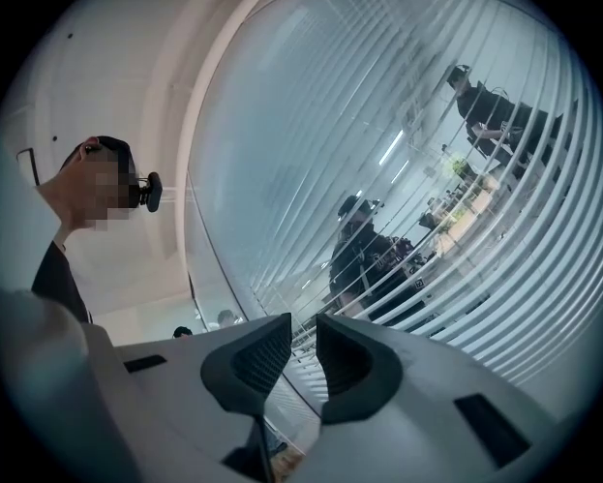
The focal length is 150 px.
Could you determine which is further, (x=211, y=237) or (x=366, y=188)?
(x=211, y=237)

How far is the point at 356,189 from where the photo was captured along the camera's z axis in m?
0.182

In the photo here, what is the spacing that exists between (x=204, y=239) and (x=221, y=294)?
10.06 inches

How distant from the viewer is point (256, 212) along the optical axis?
31.6cm

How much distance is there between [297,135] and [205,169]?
1.662 feet

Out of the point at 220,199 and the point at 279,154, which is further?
the point at 220,199

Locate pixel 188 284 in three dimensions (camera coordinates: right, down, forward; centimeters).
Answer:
(-144.0, 54.4, 155.7)

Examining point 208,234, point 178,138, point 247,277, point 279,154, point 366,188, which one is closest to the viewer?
point 366,188

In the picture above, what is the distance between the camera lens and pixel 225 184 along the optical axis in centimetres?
39.7

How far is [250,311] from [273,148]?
16.38 inches

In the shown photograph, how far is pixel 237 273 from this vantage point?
1.337ft

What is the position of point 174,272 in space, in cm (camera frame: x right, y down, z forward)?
(-196.6, 48.3, 183.4)

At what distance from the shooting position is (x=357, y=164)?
0.174 m

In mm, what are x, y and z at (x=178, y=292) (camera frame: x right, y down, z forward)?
(-1783, 747, 1697)

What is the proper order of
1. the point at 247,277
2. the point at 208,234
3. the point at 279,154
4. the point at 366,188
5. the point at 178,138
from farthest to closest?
the point at 178,138
the point at 208,234
the point at 247,277
the point at 279,154
the point at 366,188

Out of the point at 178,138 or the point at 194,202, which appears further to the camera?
the point at 178,138

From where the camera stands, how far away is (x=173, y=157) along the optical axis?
4.043ft

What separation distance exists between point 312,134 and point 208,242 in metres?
0.548

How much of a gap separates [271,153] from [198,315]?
224.3cm

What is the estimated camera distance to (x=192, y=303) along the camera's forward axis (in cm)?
168.3

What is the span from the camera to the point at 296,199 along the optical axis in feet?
0.809

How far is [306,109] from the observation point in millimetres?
201

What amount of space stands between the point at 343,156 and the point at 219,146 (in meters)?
0.455
